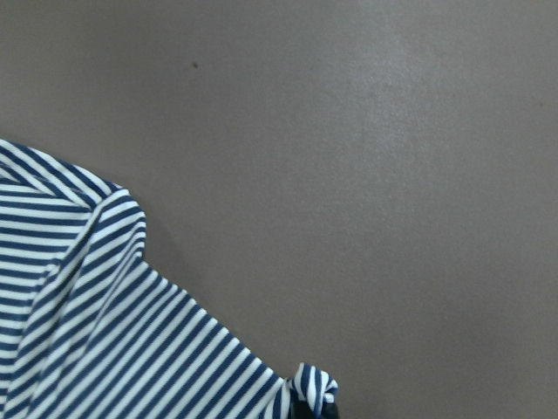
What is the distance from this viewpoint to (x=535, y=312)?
17.8 centimetres

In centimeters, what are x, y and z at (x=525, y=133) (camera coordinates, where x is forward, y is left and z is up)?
(19.5, -11.9, 3.6)

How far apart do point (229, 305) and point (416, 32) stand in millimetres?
164

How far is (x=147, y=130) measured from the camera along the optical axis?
197mm

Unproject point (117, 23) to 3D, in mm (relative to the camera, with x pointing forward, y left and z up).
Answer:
(208, 84, 96)

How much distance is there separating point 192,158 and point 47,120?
75 millimetres

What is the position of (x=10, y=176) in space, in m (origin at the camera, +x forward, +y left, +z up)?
(0.189, 0.126, 0.015)

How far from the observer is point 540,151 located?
19.3 centimetres

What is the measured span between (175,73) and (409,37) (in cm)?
12.0

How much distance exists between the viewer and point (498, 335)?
0.578 ft

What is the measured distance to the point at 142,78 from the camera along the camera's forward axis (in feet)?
0.662

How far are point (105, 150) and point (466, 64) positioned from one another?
0.603 feet

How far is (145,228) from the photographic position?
18.5 cm

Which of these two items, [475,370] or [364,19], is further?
[364,19]

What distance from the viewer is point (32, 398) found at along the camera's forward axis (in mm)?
165

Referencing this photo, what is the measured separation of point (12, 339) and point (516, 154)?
24.4cm

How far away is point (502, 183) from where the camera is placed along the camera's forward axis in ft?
0.624

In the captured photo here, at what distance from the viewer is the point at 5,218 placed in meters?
0.185

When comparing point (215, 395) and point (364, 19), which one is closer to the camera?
point (215, 395)

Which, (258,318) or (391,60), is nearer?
(258,318)

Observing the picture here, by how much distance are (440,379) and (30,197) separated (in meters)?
0.201
